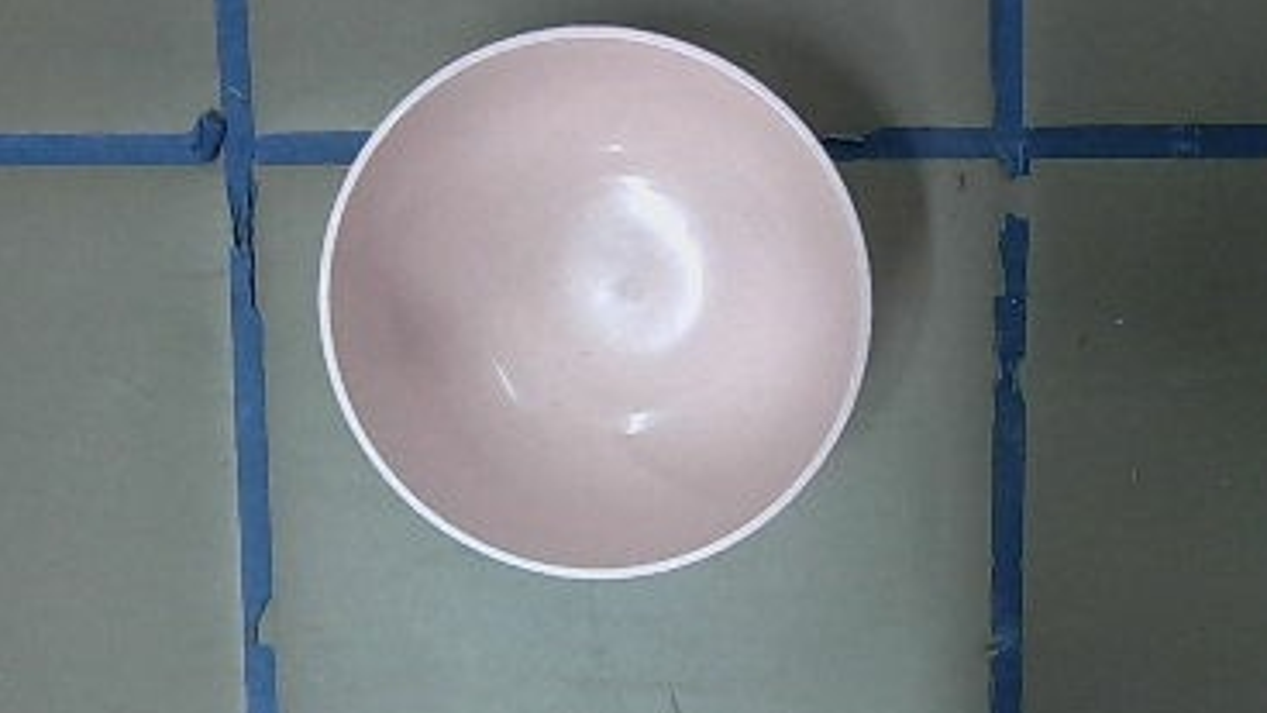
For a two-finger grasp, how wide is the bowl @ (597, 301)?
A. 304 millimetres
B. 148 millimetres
B
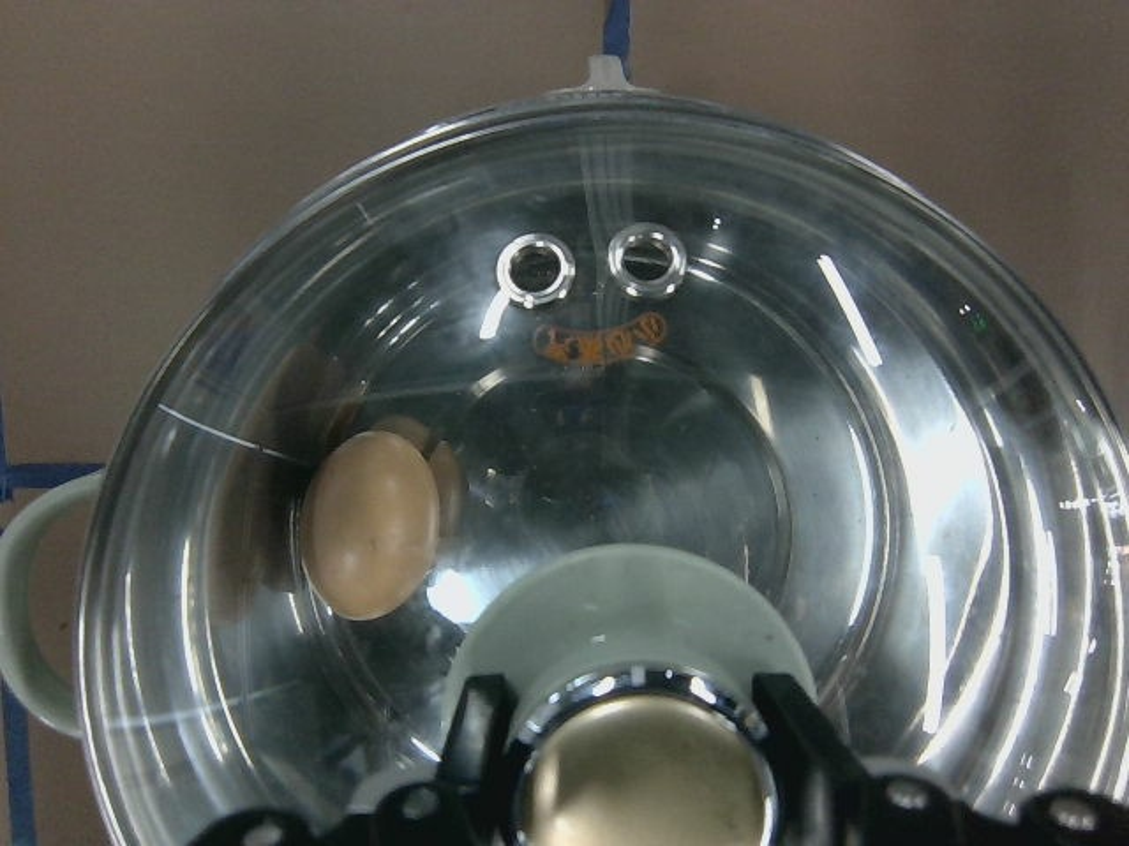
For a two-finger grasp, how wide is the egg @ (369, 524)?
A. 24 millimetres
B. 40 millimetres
B
